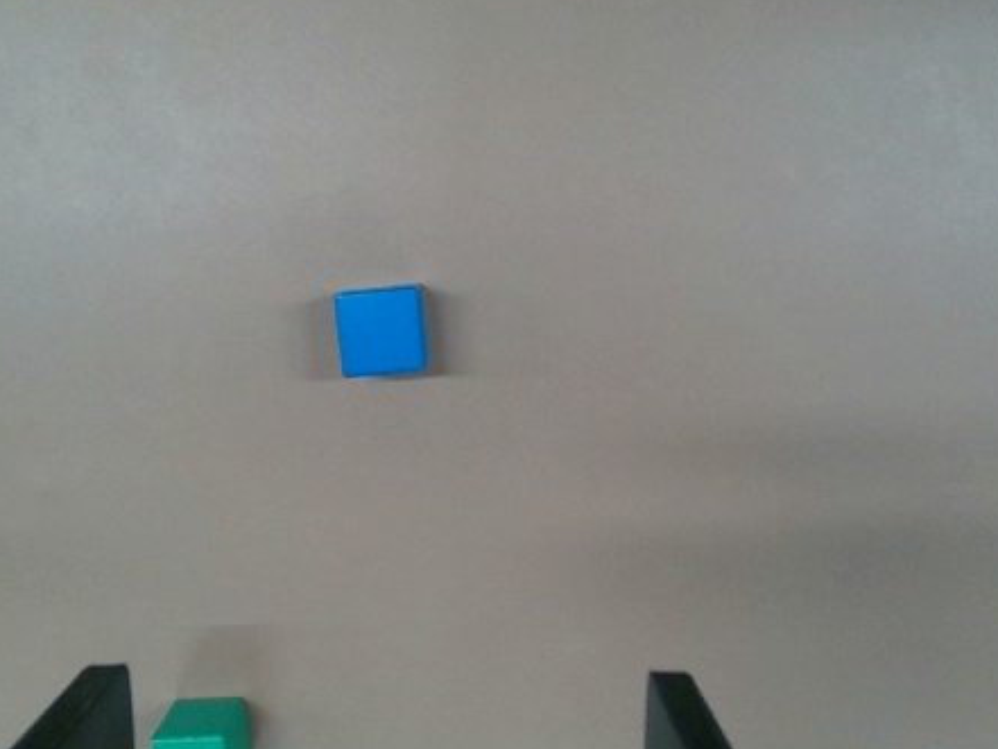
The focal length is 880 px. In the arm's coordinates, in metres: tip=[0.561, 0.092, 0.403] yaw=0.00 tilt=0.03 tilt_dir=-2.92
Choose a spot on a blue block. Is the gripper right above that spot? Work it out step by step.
Blue block: at (379, 329)
Spot straight below the gripper: (453, 388)
Error right in the picture: about -0.042 m
Error up in the picture: about 0.043 m
Picture right, in the arm's axes = (cos(yaw), sin(yaw)) = (cos(0.00), sin(0.00)) = (1.000, 0.000)
Picture up, in the arm's axes = (-sin(yaw), cos(yaw)) = (0.000, 1.000)
Move = error right * picture right + error up * picture up = -0.042 * (1.000, 0.000) + 0.043 * (0.000, 1.000) = (-0.042, 0.043) m
Target = tip + move = (0.561, 0.092) + (-0.042, 0.043) = (0.519, 0.135) m
Distance to move = sqrt((-0.042)^2 + 0.043^2) = 0.060 m
Lined up (within 0.02 m)? 0.060 >= 0.02, so no
